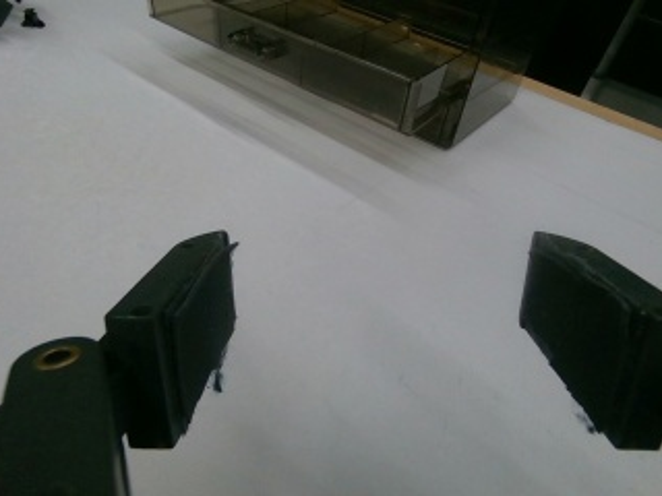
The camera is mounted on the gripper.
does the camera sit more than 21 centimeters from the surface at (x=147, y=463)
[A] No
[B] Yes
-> A
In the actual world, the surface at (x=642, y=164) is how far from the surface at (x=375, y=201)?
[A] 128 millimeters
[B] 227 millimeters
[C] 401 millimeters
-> B
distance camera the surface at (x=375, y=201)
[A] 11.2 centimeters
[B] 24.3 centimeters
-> B
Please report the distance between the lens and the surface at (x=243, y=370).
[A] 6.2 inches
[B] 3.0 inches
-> A
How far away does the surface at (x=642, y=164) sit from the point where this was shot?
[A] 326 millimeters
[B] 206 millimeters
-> A
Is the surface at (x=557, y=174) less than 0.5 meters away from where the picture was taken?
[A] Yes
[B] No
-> A
